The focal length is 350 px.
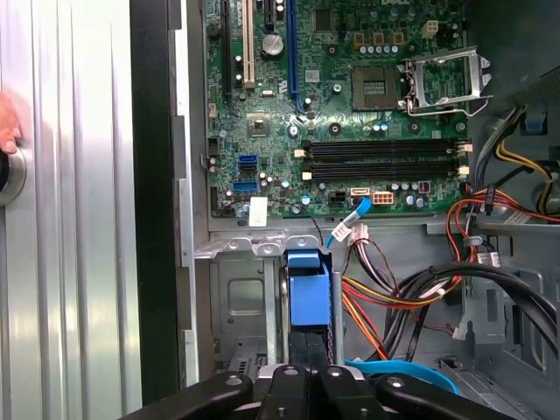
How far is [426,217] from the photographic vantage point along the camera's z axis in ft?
1.087

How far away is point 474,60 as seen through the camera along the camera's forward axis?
30.0cm

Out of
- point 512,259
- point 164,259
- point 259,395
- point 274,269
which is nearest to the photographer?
point 259,395

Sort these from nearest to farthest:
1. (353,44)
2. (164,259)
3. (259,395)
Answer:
(259,395)
(164,259)
(353,44)

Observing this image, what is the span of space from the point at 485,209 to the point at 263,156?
0.643 ft

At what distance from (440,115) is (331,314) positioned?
0.232 metres

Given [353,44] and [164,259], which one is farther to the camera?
[353,44]

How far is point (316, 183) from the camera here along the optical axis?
1.052 ft

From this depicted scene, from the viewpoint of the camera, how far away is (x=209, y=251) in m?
0.189

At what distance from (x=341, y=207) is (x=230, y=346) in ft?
0.564

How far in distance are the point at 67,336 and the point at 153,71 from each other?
300 millimetres

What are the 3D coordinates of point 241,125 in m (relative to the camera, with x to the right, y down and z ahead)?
(-0.035, -0.083, 0.322)

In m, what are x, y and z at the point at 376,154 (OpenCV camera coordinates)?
(0.089, -0.055, 0.317)

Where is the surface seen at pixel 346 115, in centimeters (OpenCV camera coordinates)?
(6.2, -9.3, 32.3)

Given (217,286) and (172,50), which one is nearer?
(172,50)

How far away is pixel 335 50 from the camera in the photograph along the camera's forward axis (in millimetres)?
323

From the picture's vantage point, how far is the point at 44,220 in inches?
13.46

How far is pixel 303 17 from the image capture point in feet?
1.064

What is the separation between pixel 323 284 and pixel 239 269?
6.55 inches

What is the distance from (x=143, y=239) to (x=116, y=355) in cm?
23.8

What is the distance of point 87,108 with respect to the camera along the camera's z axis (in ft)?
1.124

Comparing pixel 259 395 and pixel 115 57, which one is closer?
pixel 259 395

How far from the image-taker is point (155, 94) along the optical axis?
0.551ft
